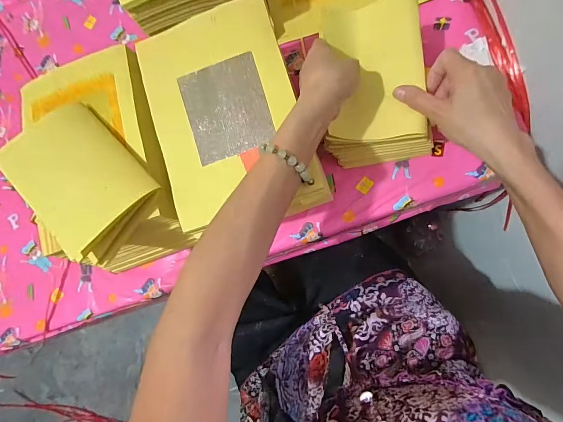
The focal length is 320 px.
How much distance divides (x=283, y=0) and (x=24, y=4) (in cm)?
46.0

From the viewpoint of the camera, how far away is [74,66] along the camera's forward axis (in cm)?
42.6

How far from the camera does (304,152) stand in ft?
0.981

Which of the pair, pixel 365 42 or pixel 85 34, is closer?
pixel 365 42

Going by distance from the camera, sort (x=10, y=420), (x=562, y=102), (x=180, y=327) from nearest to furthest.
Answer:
1. (x=180, y=327)
2. (x=562, y=102)
3. (x=10, y=420)

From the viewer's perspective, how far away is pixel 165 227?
399 millimetres

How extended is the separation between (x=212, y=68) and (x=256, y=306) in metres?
0.541

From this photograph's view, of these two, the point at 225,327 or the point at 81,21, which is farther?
the point at 81,21

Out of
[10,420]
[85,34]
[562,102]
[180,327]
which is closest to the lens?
[180,327]

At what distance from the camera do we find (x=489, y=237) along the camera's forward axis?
649 millimetres

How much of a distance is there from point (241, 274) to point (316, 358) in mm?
272

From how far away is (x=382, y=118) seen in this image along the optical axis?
0.366 m

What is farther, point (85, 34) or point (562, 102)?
point (85, 34)

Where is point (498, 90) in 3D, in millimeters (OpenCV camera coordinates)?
(210, -116, 298)

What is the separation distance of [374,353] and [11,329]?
551 millimetres

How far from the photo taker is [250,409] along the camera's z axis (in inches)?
22.33

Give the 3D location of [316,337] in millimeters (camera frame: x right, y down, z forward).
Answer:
(56, 198, 497)

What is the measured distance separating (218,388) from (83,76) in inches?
15.70

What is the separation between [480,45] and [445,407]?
0.432 meters

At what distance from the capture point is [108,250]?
1.207 ft

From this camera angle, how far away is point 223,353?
247 millimetres

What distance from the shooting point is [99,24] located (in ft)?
1.852

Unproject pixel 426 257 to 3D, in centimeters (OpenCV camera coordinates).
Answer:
(46.6, 14.9, 99.1)
